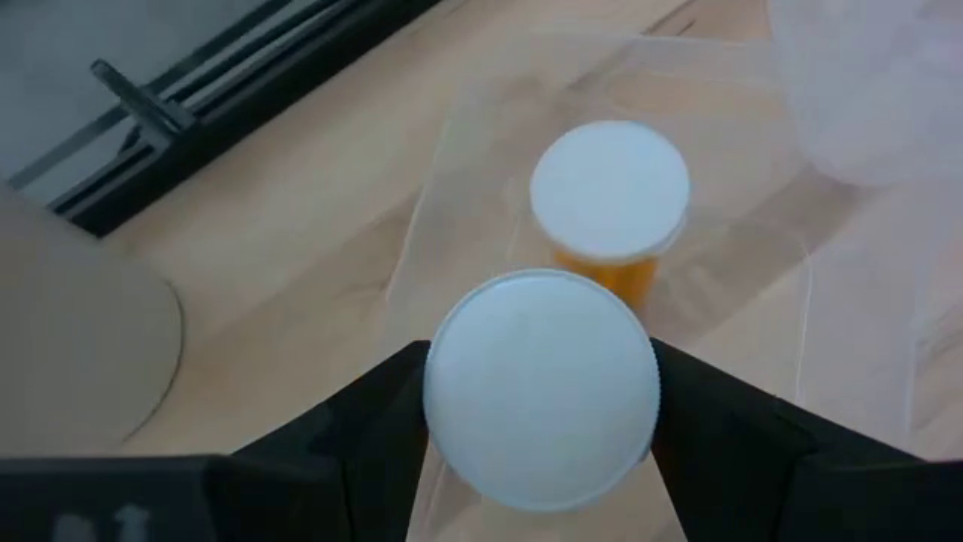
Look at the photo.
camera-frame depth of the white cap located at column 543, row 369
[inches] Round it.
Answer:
3
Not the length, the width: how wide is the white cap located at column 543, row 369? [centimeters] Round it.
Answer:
4
